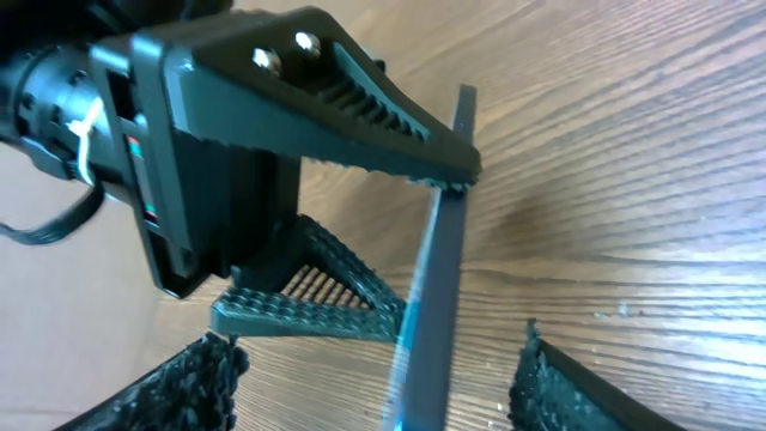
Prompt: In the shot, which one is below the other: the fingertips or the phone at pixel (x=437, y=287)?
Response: The fingertips

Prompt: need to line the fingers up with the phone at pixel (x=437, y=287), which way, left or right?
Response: Right

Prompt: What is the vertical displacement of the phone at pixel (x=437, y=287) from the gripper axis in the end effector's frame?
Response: 2.2 centimeters up

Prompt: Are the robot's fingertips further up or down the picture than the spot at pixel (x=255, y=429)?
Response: Up

